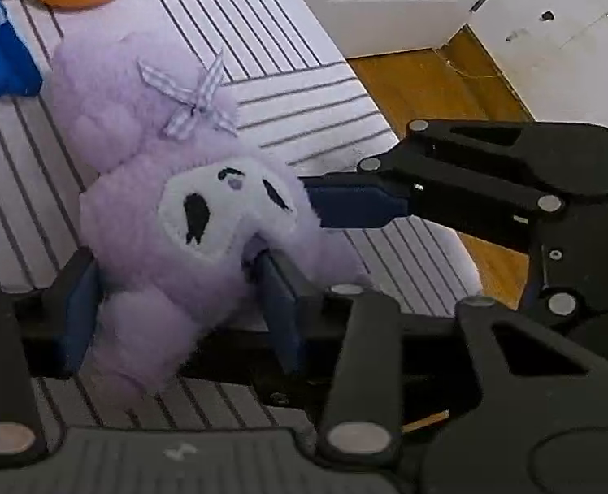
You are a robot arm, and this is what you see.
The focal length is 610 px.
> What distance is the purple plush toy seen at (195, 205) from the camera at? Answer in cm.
15.5 cm
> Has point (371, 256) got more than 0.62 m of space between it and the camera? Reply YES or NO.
NO
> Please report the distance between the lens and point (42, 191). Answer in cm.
18.3 cm
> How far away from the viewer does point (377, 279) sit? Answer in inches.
9.9 in
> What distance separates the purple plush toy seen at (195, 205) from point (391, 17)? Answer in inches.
51.9 in
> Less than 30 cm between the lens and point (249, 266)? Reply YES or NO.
YES
